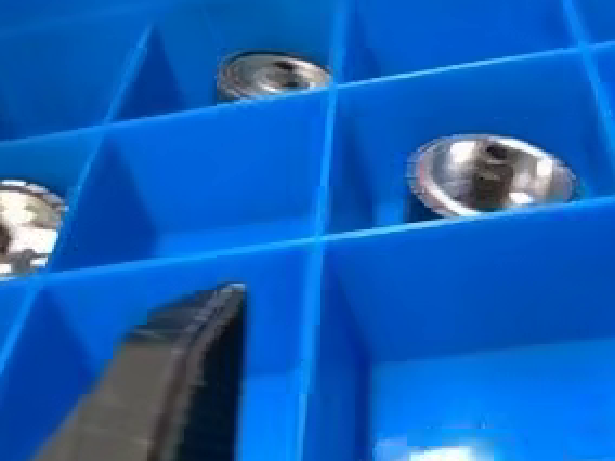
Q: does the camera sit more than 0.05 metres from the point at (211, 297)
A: Yes
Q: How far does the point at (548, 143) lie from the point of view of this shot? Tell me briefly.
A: Close to 0.183 metres.
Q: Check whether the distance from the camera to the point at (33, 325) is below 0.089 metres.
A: No
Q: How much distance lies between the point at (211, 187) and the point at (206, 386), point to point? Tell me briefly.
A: Around 0.123 metres.
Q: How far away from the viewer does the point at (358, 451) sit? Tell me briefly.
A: That's 0.149 metres.
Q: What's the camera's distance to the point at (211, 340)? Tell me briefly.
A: Depth: 0.084 metres.
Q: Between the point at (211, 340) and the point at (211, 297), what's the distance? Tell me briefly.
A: They're about 0.011 metres apart.
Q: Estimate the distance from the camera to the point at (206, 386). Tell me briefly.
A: That's 0.080 metres.
